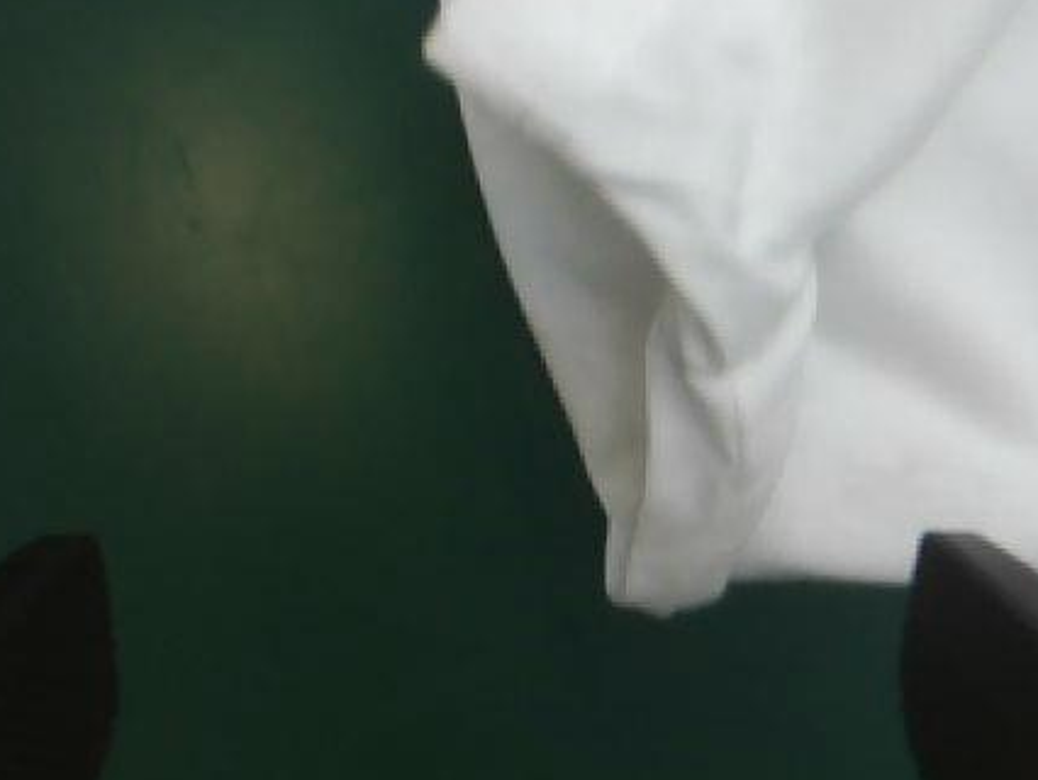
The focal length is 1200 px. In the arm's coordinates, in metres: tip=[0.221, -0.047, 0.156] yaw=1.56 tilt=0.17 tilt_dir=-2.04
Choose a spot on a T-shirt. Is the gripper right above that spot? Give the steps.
T-shirt: pixel (873, 86)
Where the gripper would land: (573, 400)
Gap right in the image: about 0.037 m
Gap up in the image: about 0.047 m
Image right, in the arm's axes = (cos(yaw), sin(yaw)) = (cos(1.56), sin(1.56)) = (0.011, 1.000)
Image up, in the arm's axes = (-sin(yaw), cos(yaw)) = (-1.000, 0.011)
Move = gap right * image right + gap up * image up = 0.037 * (0.011, 1.000) + 0.047 * (-1.000, 0.011) = (-0.047, 0.038) m
Goal = tip + move = (0.221, -0.047) + (-0.047, 0.038) = (0.174, -0.009) m
Distance to move = sqrt((-0.047)^2 + 0.038^2) = 0.060 m
Lined up (within 0.02 m)? 0.060 >= 0.02, so no
